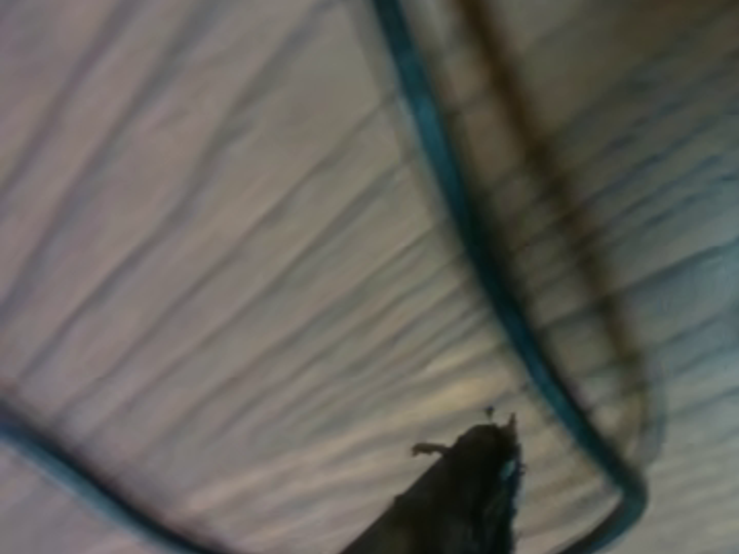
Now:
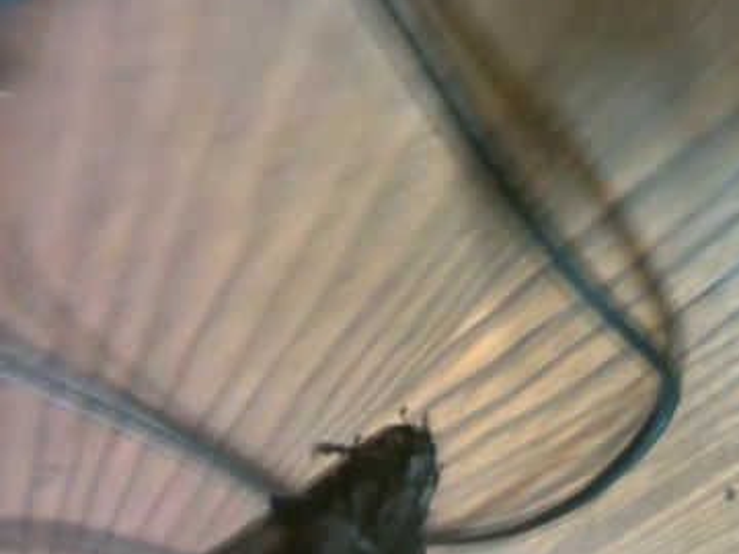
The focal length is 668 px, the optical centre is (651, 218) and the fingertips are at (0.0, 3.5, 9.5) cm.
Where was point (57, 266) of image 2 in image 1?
out of view
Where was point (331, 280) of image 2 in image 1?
[271, 283]
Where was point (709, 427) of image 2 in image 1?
[699, 528]
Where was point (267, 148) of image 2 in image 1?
[229, 105]
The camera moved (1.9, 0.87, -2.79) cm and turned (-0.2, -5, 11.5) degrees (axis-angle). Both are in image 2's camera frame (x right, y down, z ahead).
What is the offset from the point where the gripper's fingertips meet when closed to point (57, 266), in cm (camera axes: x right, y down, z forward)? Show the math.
In image 1: out of view, so can't triangulate
Estimated depth: about 14.7 cm
Right of the camera = (x - centre x) * depth / focal length = (57 - 651) * 14.7 / 668 = -13.1 cm
Down from the camera = (y - centre y) * depth / focal length = (266 - 218) * 14.7 / 668 = 1.1 cm
Offset = (right, down, depth) - fingertips = (-13.1, 1.1, 14.7) - (0.0, 3.5, 9.5) = (-13.1, -2.4, 5.2) cm
If I closed now, would that point be between the fingertips? no
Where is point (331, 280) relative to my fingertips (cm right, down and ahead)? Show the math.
In image 1: (271, 283)
Lens distortion: small
With the camera's turn undone = (271, 283) rotated by (0.2, 5, -11.5) degrees = (364, 343)
Disparity in y = 343 - 280 = 63 px
Pixels from centre = 343 - 218 = 125 px
Depth = (focal length * move down - pixels from centre * move ahead) / disparity = (668 * 0.87 - 125 * (-2.79)) / 63 = (581.16 - (-348.75)) / 63 = 929.91 / 63 = 14.8 cm
Right of the camera = (x - centre x) * depth / focal length = (331 - 651) * 14.8 / 668 = -7.1 cm
Down from the camera = (y - centre y) * depth / focal length = (280 - 218) * 14.8 / 668 = 1.4 cm
Offset = (right, down, depth) - fingertips = (-7.1, 1.4, 14.8) - (0.0, 3.5, 9.5) = (-7.1, -2.1, 5.3) cm
If I closed now, would that point be between the fingertips? no
